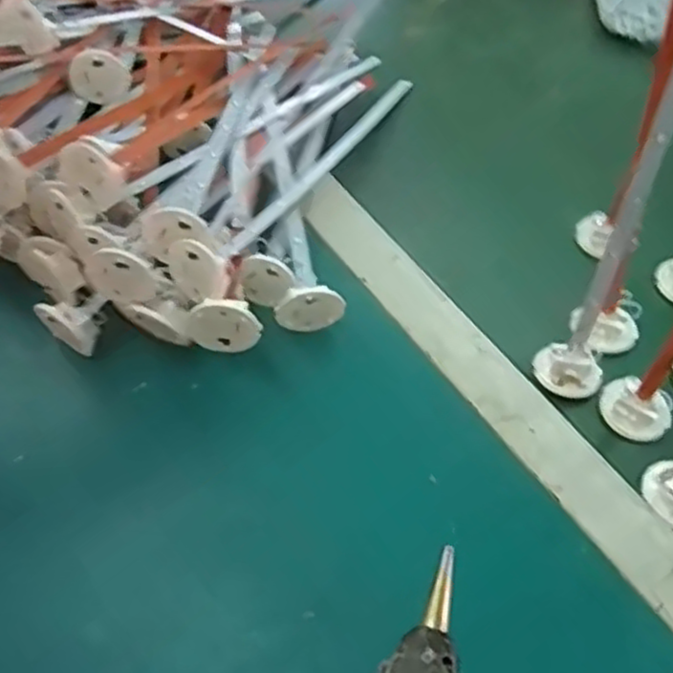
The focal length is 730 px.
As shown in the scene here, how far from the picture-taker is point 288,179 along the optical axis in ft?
1.601

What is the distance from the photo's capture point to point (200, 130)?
499 millimetres

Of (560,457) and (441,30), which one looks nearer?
(560,457)

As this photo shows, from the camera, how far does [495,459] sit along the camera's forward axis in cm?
39.6

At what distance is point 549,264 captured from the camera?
0.484 metres

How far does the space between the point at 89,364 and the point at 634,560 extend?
12.42 inches

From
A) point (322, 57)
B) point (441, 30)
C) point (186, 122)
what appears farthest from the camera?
point (441, 30)

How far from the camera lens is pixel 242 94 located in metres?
0.528

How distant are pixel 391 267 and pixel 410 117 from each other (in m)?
0.155

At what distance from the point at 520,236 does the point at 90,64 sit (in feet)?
1.043

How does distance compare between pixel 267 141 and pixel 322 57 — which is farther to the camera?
pixel 322 57

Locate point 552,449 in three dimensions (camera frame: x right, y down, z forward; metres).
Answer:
(0.118, 0.062, 0.399)

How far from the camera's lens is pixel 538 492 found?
1.266 feet

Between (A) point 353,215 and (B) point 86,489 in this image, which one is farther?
(A) point 353,215

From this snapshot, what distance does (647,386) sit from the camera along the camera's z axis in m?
0.394

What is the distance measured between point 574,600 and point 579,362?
135 millimetres

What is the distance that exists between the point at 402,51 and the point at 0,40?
0.311 meters

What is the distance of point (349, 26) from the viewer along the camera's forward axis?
2.090ft

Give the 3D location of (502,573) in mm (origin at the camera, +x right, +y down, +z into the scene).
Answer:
(82, 116, 359)

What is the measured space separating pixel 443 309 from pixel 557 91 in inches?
10.67

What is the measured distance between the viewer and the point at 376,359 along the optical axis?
1.421ft

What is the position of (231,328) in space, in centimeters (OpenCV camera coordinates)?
(-5.6, -0.5, 39.6)

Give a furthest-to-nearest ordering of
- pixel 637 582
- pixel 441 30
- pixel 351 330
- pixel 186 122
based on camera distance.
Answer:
pixel 441 30 > pixel 186 122 > pixel 351 330 > pixel 637 582
